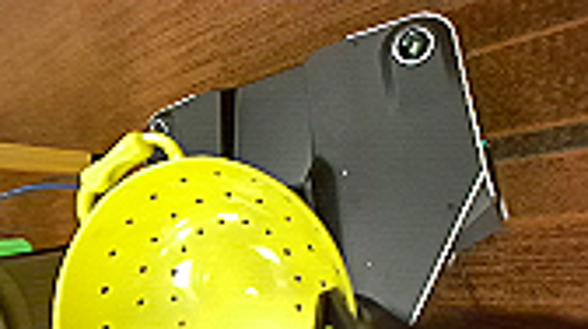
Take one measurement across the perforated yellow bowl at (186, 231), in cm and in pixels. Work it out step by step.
Actual size ~ 10.0 cm
Edge pixels: (78, 231), (327, 231)
Apparent size = 327 - 78 = 249 px
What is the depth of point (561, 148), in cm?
58.5
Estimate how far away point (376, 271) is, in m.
0.43
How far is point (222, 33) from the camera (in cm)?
93.2
